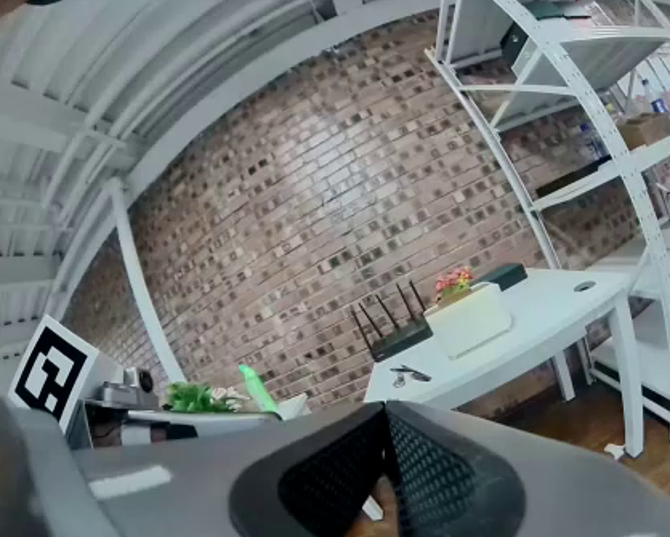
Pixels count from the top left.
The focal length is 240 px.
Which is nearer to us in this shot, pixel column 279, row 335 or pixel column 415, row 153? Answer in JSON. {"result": "pixel column 415, row 153"}
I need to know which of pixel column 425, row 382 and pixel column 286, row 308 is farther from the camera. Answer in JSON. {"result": "pixel column 286, row 308"}
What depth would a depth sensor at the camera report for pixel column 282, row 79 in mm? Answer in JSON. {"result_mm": 1236}
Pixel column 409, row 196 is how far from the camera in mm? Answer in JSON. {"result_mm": 1053}
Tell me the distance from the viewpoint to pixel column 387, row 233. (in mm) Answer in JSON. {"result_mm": 1086}
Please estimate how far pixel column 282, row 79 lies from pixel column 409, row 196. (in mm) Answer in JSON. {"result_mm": 1013}
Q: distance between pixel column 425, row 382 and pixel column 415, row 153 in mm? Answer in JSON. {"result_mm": 983}
